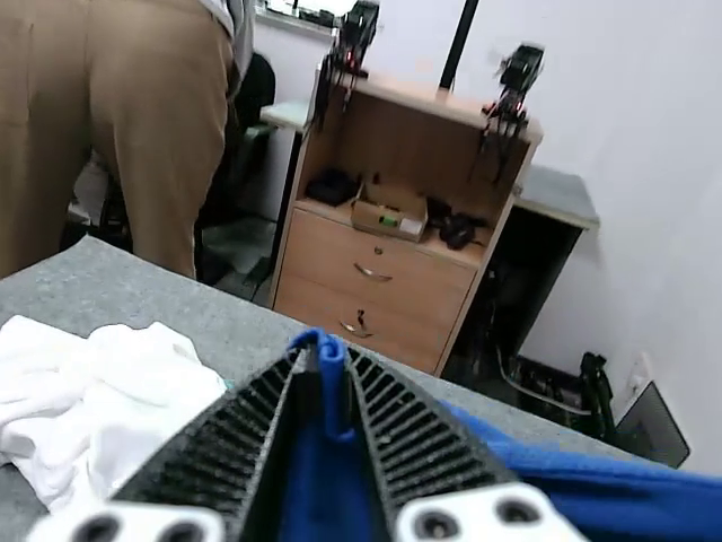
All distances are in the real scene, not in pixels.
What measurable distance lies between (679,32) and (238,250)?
62.84 inches

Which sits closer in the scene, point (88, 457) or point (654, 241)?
point (88, 457)

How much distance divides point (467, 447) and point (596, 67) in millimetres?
1673

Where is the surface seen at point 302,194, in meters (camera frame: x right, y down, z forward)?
(-0.120, -0.188, 1.371)

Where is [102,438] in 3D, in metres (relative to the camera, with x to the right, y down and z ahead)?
(-0.219, 0.154, 0.459)

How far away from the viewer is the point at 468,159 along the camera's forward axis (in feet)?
4.454

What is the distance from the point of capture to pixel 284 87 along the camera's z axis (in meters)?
1.842

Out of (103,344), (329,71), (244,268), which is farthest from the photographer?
(244,268)

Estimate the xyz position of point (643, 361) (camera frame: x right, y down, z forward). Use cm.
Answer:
(84.5, 27.7, 147.6)

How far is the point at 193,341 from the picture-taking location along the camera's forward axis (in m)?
0.634

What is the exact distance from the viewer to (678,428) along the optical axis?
4.022ft

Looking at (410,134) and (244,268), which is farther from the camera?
(244,268)

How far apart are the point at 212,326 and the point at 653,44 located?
1.432 metres

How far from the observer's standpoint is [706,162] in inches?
54.88

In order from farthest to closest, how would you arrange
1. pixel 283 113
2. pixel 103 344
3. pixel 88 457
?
1. pixel 283 113
2. pixel 103 344
3. pixel 88 457

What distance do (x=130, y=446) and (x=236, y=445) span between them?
0.428m

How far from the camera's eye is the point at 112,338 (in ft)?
1.884

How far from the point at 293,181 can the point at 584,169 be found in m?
0.900

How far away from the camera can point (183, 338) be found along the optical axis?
61.6 cm

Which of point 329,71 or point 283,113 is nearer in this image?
point 329,71

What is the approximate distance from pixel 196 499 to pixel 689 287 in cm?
155.9

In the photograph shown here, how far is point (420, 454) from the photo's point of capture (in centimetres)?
8.8

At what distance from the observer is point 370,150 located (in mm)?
1428
